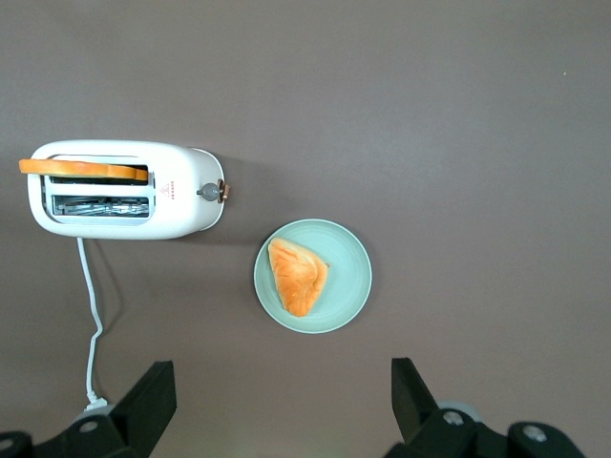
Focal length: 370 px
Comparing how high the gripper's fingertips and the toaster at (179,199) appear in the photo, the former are lower.
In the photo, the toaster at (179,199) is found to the left of the gripper.
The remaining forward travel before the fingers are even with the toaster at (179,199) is 0.327 m.
